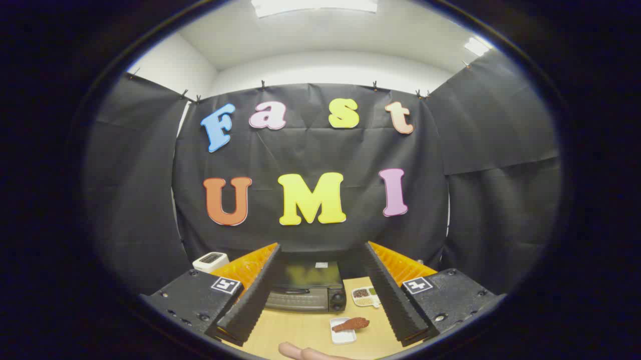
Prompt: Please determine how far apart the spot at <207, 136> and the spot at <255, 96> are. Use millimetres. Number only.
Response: 455

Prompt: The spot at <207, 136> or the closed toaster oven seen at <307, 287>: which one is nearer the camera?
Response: closed toaster oven seen at <307, 287>

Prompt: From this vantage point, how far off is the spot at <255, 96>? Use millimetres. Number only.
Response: 894

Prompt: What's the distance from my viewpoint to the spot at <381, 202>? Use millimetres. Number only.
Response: 825

